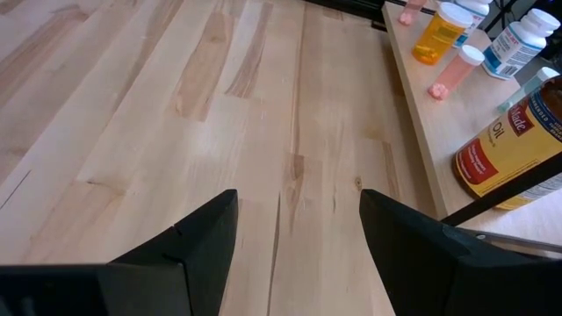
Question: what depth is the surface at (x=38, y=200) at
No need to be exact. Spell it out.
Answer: Twenty-two centimetres

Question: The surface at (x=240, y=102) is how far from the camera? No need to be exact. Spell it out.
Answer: Thirty-three centimetres

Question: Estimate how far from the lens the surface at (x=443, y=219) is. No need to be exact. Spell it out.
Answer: Twenty-five centimetres

